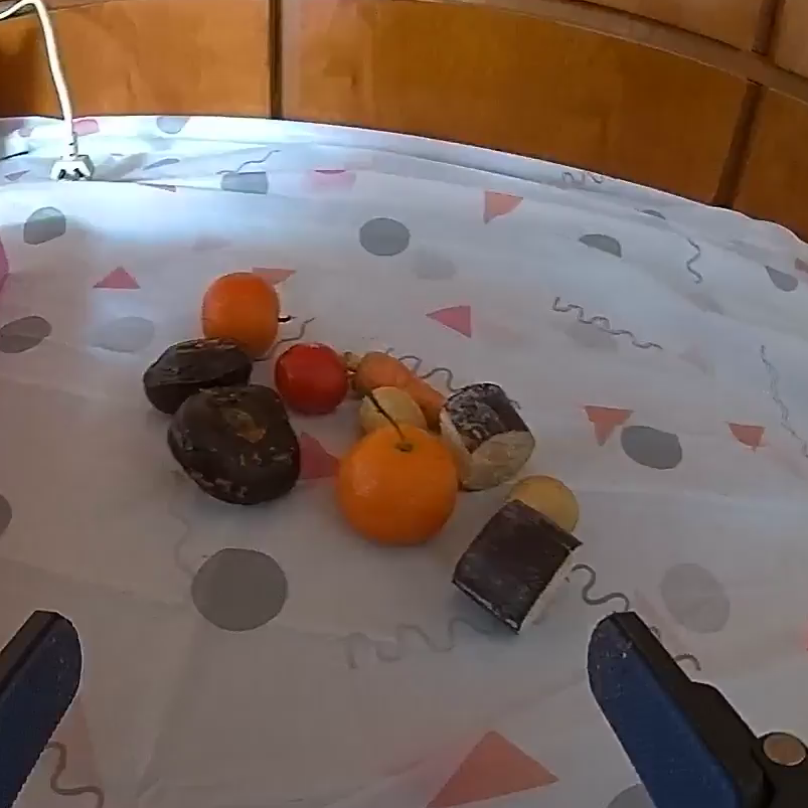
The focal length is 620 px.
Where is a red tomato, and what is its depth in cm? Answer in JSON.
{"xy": [309, 376], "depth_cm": 24.7}
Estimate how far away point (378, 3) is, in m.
0.393
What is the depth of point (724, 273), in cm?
33.2
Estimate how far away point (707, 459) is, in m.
0.247
